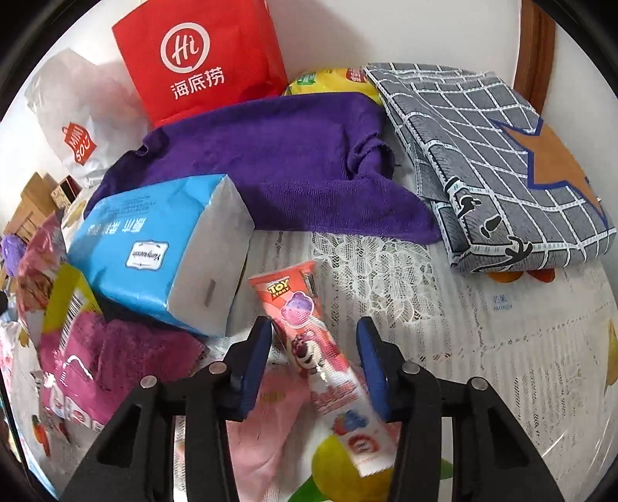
### Quick one: depth of point (271, 416)?
(a) 53 millimeters
(b) 31 millimeters
(c) 89 millimeters
(d) 18 millimeters
(c) 89 millimeters

### Quick one: depth of the counter at (502, 347)?
(a) 49 millimeters
(b) 208 millimeters
(c) 101 millimeters
(c) 101 millimeters

### Quick one: depth of the Toy Story stick at (309, 347)?
(a) 168 millimeters
(b) 98 millimeters
(b) 98 millimeters

### Quick one: depth of point (372, 234)?
(a) 78 millimeters
(b) 155 millimeters
(c) 307 millimeters
(b) 155 millimeters

### Quick one: depth of point (217, 283)?
(a) 36 millimeters
(b) 81 millimeters
(c) 122 millimeters
(d) 54 millimeters
(c) 122 millimeters

### Quick one: depth of point (320, 428)?
(a) 181 millimeters
(b) 97 millimeters
(b) 97 millimeters

